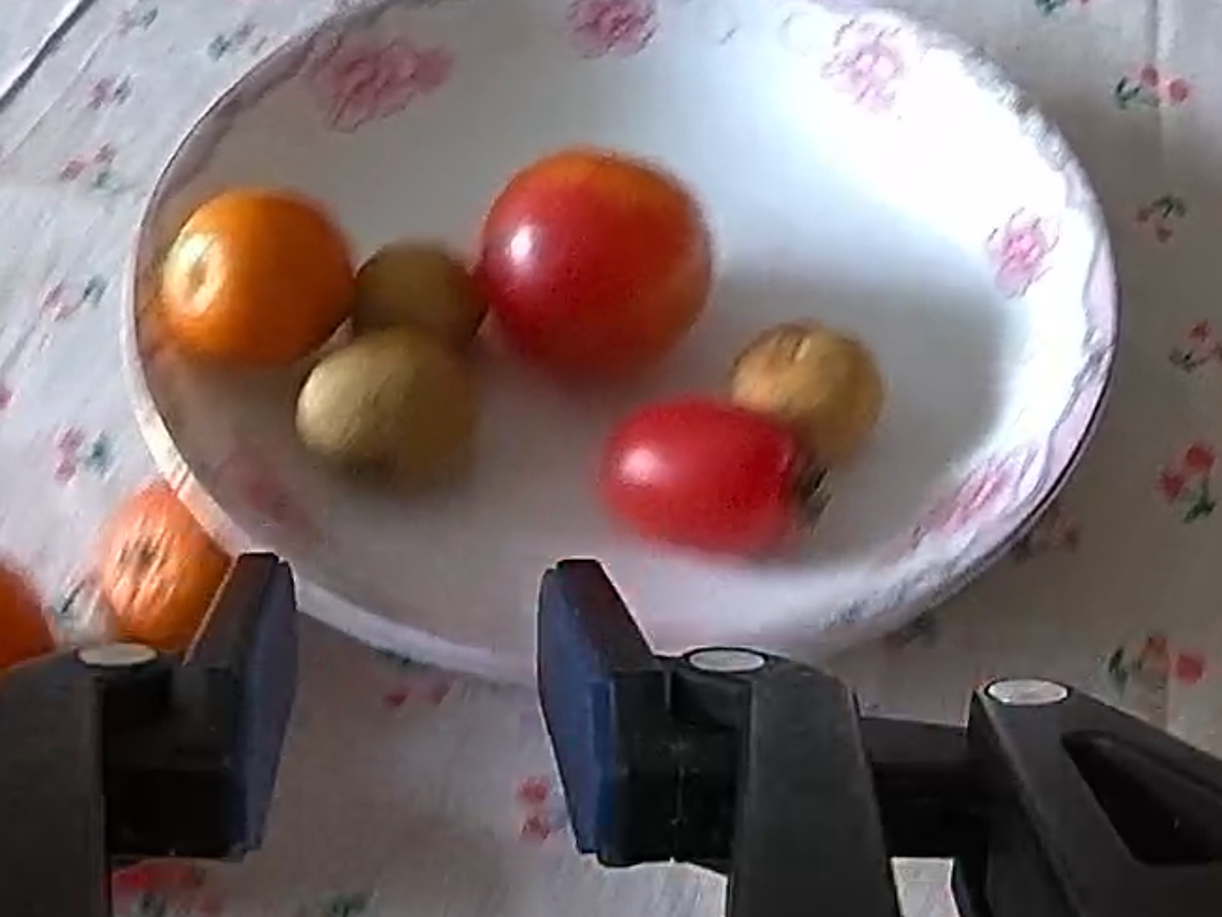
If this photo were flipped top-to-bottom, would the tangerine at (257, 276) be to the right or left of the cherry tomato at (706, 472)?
Left.
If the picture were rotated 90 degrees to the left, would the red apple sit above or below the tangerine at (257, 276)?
Above.
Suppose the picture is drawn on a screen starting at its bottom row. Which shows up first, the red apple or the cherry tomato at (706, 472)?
The cherry tomato.
